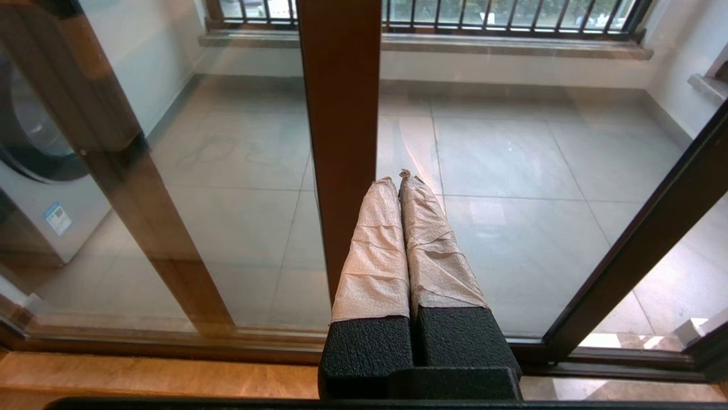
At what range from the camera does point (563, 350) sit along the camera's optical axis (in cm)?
105.4

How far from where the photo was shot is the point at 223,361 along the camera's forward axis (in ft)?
3.489

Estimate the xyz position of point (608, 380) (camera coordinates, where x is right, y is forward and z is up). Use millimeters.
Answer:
(695, 1058, -501)

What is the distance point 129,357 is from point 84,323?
0.173m

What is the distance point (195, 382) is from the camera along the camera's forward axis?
1.021 m

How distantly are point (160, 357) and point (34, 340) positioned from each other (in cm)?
36.3

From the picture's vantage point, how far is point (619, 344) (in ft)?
3.747

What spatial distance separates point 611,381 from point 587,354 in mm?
89

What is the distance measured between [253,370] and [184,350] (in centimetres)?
20.4

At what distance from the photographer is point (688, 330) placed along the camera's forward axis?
1.094m

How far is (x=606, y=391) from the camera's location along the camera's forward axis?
1.031 m

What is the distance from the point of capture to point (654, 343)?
3.743 feet

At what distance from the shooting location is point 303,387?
1032 mm

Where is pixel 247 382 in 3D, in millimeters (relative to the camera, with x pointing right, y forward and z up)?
(-338, 1031, -492)

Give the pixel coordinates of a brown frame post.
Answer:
(341,114)
